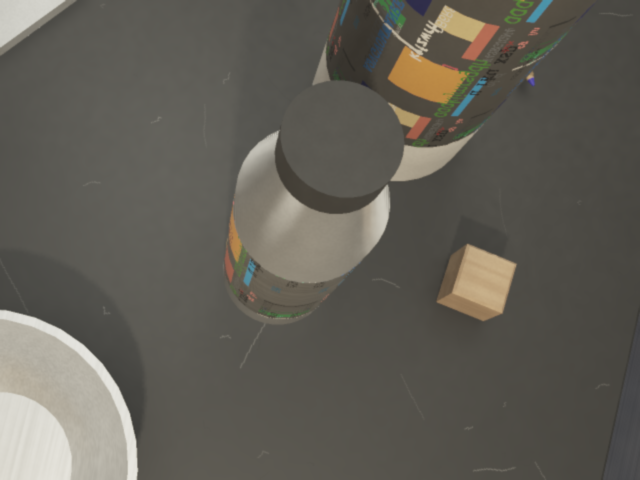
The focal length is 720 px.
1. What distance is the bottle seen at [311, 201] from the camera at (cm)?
17.4 cm
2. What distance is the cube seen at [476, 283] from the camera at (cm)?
29.7 cm
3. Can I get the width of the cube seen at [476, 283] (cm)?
2.8 cm
